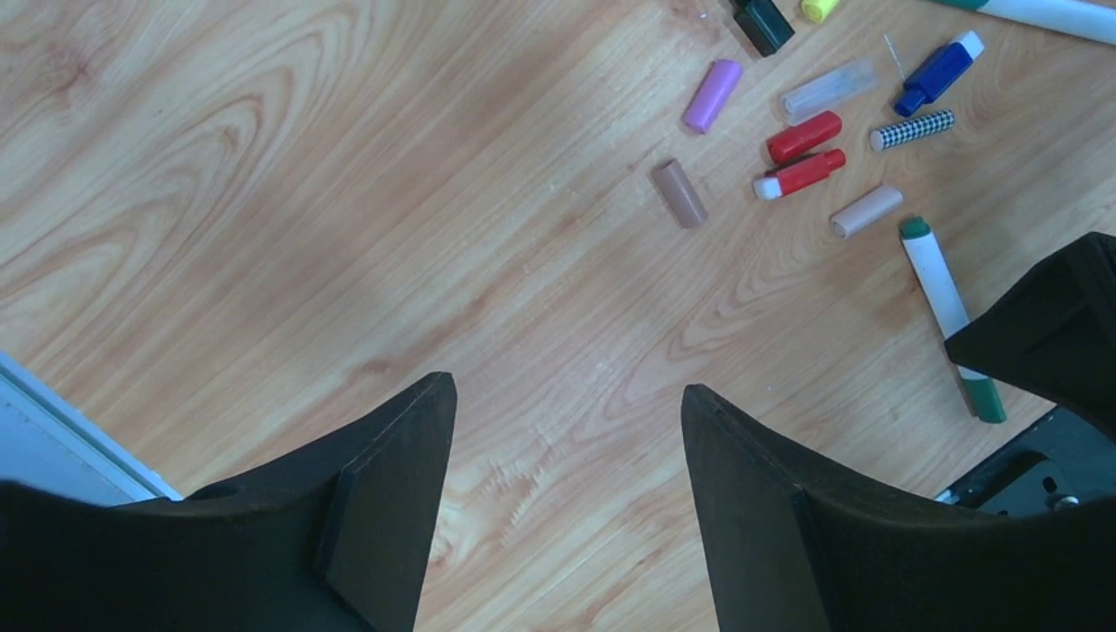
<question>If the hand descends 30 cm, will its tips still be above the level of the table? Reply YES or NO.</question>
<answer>NO</answer>
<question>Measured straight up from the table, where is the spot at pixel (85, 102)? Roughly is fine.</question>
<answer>0 cm</answer>
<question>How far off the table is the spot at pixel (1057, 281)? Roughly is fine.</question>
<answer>6 cm</answer>
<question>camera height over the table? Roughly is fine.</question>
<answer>26 cm</answer>
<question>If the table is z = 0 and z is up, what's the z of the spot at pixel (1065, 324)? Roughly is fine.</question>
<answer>7 cm</answer>
